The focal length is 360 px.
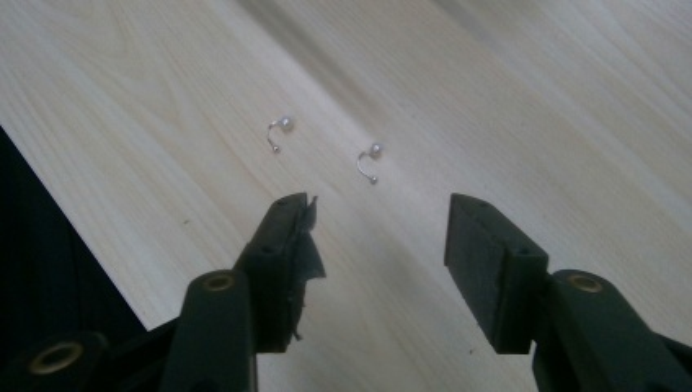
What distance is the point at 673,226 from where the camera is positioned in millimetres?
145

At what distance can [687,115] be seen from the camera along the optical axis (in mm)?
155

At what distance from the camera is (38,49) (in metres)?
0.170

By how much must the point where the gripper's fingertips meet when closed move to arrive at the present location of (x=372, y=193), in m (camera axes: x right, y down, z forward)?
(0.003, -0.007, 0.038)

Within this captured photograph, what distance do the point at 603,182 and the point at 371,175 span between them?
9.9cm

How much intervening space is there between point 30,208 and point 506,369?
292 mm

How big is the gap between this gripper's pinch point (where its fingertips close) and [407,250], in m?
0.040

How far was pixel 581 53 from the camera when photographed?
0.532 feet

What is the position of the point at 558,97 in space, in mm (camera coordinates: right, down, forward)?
(96, -44, 158)

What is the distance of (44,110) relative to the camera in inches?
6.41

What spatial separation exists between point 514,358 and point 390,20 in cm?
15.6

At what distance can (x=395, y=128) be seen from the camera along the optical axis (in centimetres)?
15.7

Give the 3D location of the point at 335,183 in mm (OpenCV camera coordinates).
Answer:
(-4, -5, 152)

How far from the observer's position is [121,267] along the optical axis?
14.7 cm

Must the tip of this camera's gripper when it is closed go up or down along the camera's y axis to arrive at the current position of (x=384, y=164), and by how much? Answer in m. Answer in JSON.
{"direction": "up", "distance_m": 0.020}

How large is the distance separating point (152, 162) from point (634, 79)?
219 mm

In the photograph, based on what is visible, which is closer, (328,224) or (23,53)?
(328,224)

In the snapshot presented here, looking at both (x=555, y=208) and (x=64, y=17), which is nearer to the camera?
(x=555, y=208)

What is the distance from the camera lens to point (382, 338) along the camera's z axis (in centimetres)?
13.9

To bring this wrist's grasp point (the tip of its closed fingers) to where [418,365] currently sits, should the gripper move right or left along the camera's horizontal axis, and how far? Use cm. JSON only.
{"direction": "right", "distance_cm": 1.9}

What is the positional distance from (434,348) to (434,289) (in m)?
0.022

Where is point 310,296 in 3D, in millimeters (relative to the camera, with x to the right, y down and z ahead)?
(-14, 41, 143)

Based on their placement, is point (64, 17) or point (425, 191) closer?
point (425, 191)

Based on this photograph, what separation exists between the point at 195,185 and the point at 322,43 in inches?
3.43

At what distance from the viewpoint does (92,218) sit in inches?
5.96
